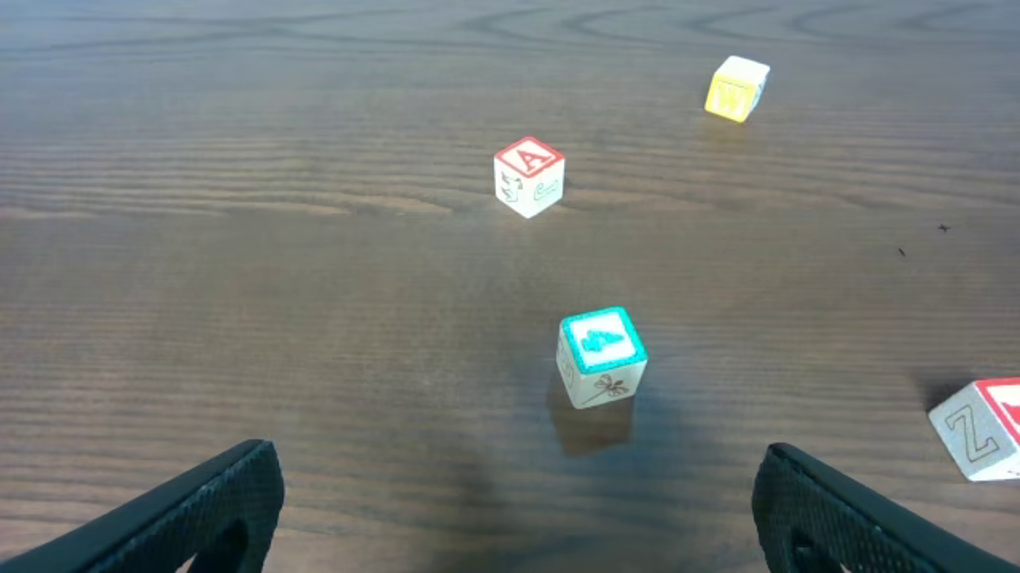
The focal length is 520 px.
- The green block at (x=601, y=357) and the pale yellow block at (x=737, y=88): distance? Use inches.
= 9.7
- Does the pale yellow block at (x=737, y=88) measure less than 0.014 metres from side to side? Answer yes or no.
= no
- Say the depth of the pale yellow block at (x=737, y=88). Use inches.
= 13.9
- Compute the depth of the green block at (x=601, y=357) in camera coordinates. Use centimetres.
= 21.1
